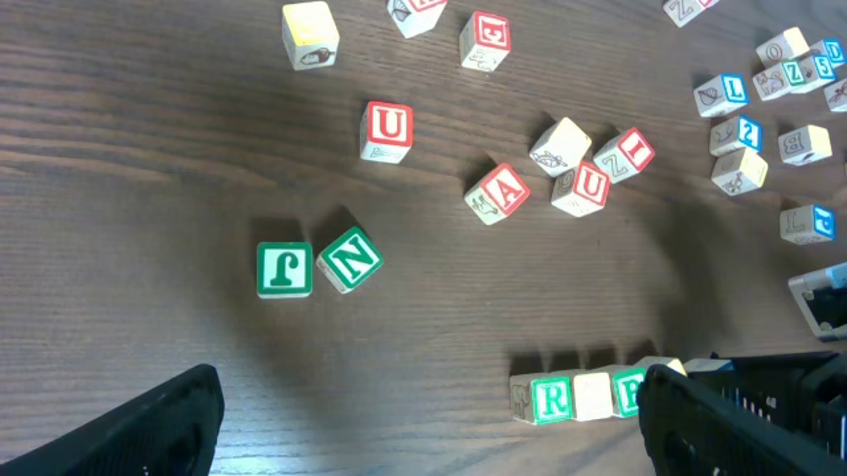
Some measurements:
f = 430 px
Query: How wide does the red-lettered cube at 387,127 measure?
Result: 3.4cm.
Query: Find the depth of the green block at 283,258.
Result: 24.9cm.
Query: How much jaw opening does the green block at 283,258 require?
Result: 3.0cm.
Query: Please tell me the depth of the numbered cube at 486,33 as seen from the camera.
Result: 32.9cm.
